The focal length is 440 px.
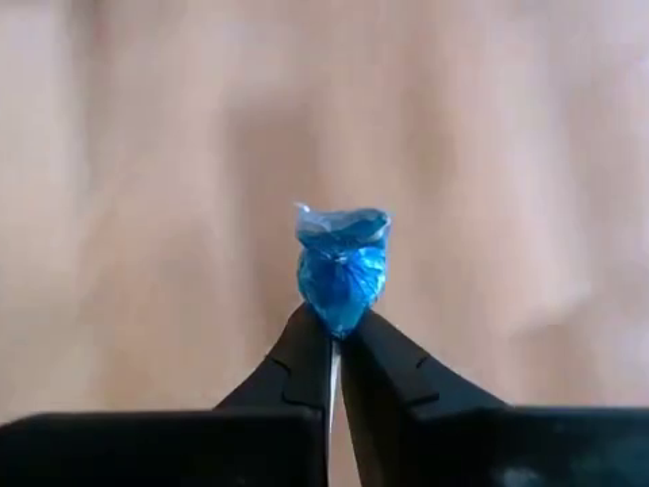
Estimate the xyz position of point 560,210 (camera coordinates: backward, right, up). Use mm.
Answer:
(-183, 95, 13)

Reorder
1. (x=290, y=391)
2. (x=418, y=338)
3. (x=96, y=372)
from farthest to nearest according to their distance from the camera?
(x=418, y=338) → (x=96, y=372) → (x=290, y=391)

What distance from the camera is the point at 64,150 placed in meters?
0.146

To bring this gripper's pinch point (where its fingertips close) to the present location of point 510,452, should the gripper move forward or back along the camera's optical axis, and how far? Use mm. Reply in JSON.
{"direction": "back", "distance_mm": 73}

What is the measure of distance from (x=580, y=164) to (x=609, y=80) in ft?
0.136

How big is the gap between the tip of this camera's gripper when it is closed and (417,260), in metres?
0.067

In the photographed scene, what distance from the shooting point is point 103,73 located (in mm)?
152

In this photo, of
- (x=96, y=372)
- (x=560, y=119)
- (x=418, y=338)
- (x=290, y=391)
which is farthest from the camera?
(x=560, y=119)

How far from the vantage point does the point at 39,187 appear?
0.143m

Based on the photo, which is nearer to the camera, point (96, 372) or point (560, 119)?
point (96, 372)

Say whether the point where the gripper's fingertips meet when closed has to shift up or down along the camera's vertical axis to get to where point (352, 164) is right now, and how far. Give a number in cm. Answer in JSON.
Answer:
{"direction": "up", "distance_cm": 4.8}

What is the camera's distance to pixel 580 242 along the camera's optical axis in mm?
183

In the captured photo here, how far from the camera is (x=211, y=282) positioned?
15.2 centimetres

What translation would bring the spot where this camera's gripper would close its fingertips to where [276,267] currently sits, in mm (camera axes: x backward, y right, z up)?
(-47, -21, 10)

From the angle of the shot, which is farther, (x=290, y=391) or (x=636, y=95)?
(x=636, y=95)

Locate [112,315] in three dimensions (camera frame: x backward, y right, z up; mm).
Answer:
(-144, -72, -25)

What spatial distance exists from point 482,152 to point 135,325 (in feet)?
0.479

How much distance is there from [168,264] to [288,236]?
44 millimetres

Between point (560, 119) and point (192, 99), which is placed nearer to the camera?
point (192, 99)

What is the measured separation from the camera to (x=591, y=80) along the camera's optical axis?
193 mm

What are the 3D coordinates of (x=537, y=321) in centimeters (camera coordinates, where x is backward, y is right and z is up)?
(-17.5, 8.2, -3.0)

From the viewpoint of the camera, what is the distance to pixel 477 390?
65 millimetres

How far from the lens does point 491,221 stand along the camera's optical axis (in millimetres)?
176

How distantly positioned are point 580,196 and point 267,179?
0.421 feet

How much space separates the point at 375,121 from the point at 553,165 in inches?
3.02

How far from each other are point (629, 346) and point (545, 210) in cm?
6.4

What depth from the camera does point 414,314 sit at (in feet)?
0.542
